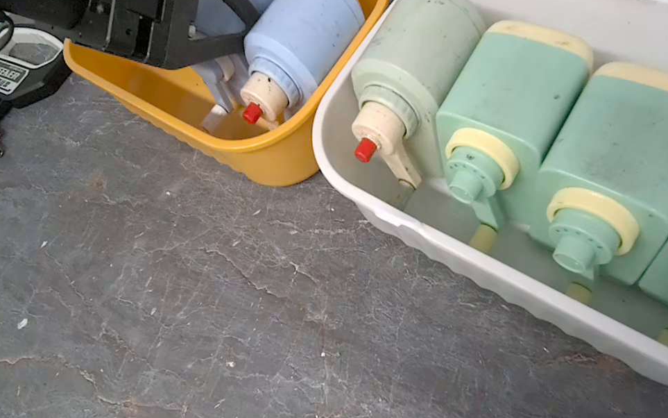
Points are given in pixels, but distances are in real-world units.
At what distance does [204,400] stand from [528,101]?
23.3 cm

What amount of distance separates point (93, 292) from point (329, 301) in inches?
6.98

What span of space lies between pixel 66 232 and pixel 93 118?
4.34 inches

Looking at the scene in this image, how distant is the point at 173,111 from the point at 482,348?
0.30 m

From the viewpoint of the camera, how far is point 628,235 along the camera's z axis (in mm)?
184

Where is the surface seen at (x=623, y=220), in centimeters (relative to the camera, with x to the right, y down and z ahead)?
(11.6, 0.4, 18.2)

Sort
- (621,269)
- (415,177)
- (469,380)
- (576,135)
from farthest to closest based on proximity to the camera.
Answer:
(415,177), (469,380), (621,269), (576,135)

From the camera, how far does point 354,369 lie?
0.848 ft

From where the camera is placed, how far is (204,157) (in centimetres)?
36.6

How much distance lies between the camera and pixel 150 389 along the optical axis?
0.29 metres

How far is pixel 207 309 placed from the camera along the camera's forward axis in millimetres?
303

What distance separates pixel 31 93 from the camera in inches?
18.09

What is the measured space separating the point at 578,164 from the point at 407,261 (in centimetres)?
11.6

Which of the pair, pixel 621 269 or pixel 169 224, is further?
pixel 169 224

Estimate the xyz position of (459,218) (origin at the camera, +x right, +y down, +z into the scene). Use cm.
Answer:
(7.6, 0.5, 27.7)

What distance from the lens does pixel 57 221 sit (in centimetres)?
38.0

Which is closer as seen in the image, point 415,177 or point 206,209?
point 415,177

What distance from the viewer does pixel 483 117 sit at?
0.21m

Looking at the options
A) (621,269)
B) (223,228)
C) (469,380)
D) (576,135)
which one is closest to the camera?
(576,135)

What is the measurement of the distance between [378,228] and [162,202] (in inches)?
7.06

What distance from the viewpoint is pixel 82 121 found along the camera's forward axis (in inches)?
17.02

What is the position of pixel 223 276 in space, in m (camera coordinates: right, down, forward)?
(-0.073, 0.042, 0.311)

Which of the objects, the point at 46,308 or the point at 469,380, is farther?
the point at 46,308
